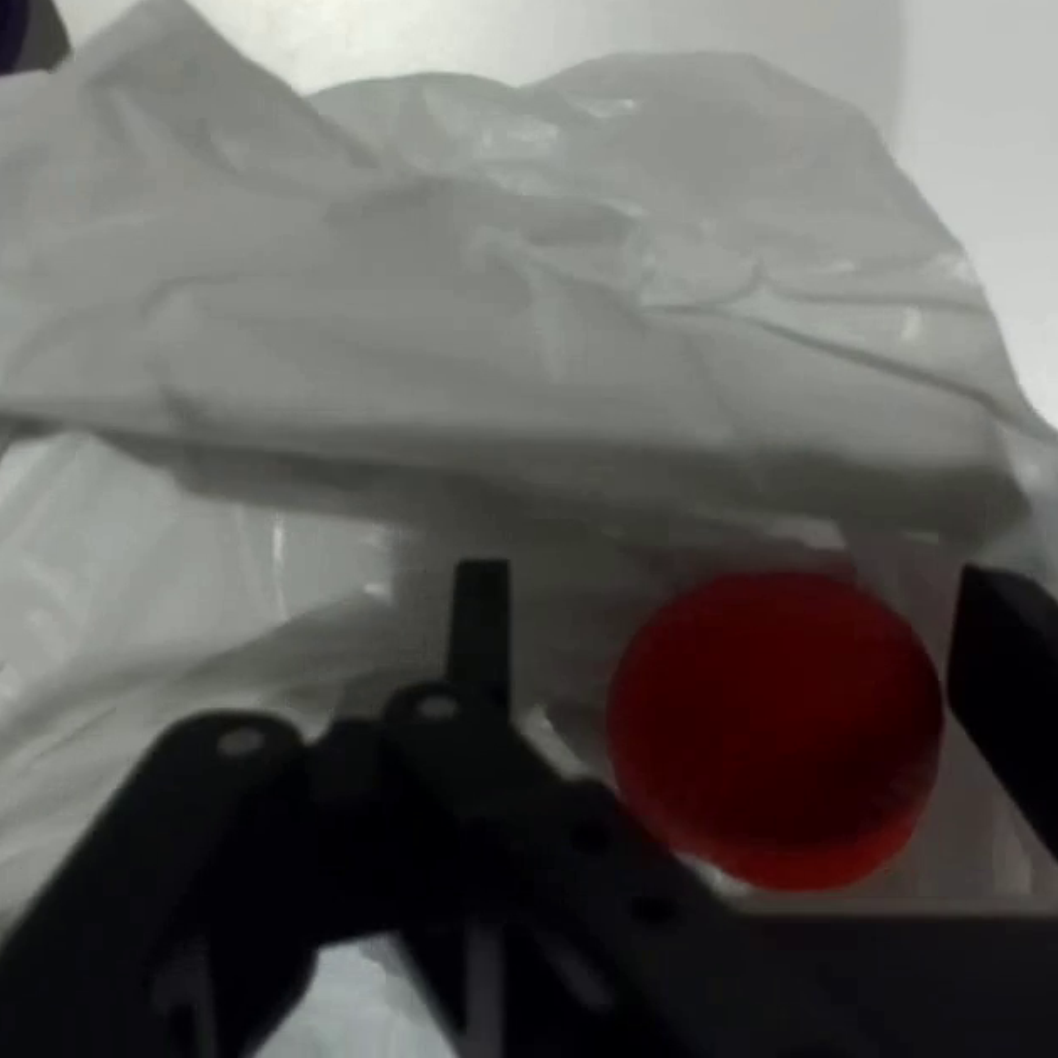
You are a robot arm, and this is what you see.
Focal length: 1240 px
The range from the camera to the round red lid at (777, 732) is 15.8cm.
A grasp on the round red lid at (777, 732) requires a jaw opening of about 4.5cm.
